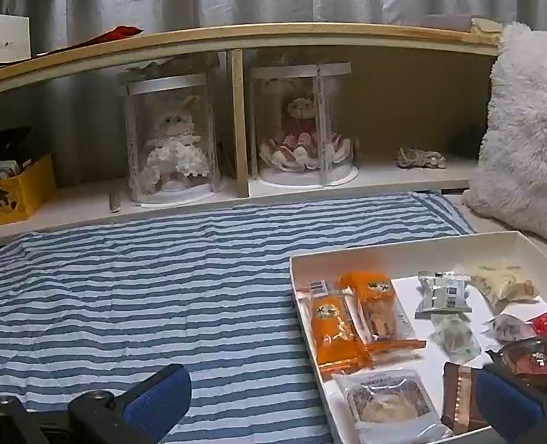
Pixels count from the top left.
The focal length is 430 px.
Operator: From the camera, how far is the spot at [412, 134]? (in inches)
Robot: Roughly 39.5 inches from the viewpoint.
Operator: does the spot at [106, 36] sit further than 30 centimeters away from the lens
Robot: yes
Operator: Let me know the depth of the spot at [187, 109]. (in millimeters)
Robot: Estimated at 726 millimeters.
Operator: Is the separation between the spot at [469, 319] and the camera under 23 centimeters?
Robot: no
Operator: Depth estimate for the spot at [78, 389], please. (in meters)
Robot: Close to 0.371 meters.
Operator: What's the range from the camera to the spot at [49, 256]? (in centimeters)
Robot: Somewhere near 59.4 centimeters.
